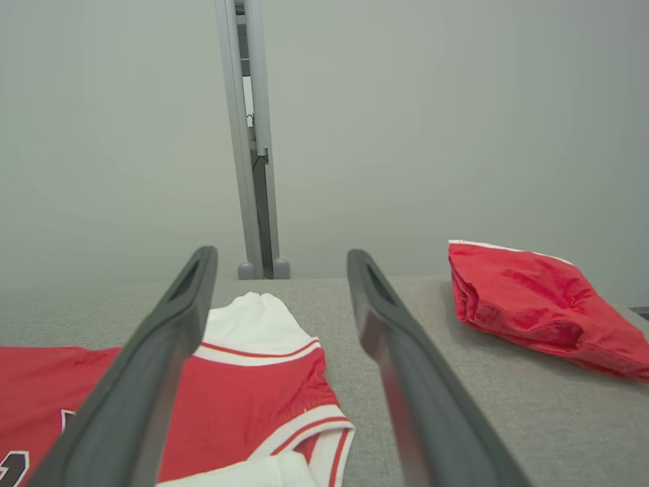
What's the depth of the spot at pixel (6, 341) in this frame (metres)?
0.317 metres

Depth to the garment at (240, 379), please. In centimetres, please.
26.6 centimetres

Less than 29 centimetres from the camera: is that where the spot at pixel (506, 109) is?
No

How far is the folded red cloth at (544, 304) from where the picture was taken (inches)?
12.6 inches

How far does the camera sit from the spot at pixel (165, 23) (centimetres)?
58.9 centimetres

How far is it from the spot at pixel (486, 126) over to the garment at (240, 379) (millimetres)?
686 millimetres

